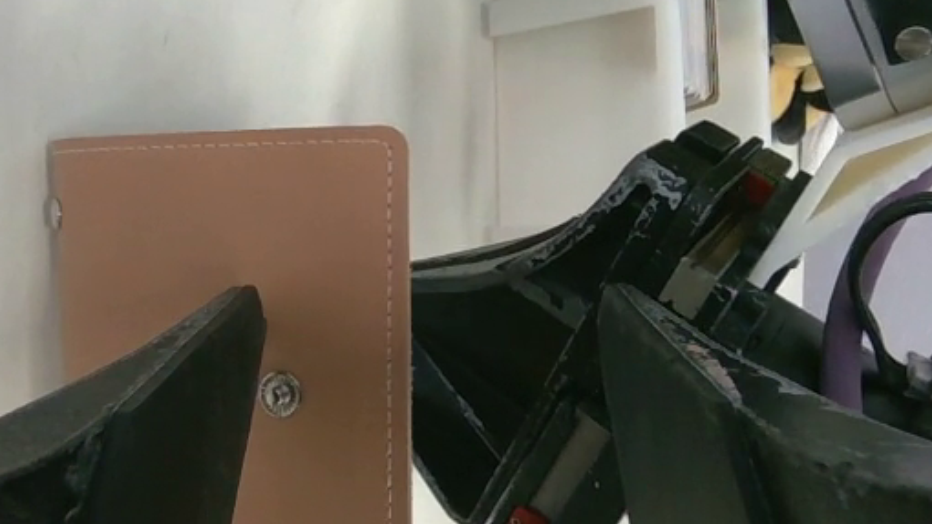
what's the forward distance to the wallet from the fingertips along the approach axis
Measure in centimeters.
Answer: 1.6 cm.
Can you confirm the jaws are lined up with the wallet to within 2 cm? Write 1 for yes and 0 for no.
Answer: 0
